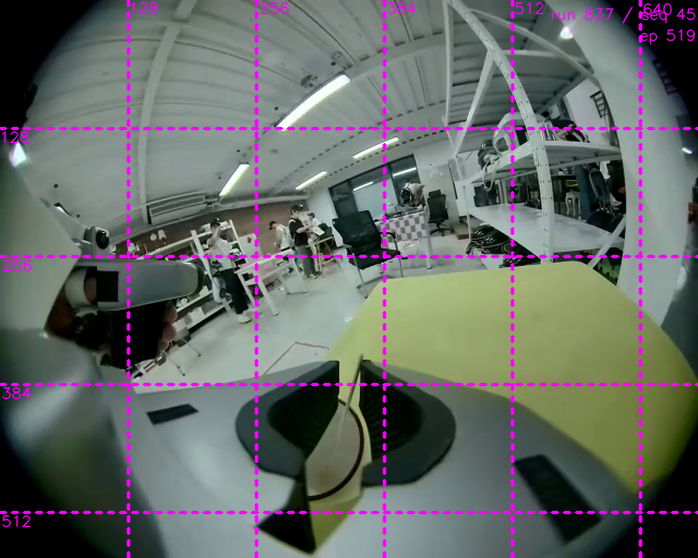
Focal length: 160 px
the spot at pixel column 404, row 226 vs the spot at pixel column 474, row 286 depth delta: 1.69 m
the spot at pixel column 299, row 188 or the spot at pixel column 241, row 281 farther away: The spot at pixel column 299, row 188
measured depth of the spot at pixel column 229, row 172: 2.66 m
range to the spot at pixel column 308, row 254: 3.37 m
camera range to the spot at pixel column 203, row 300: 2.87 m
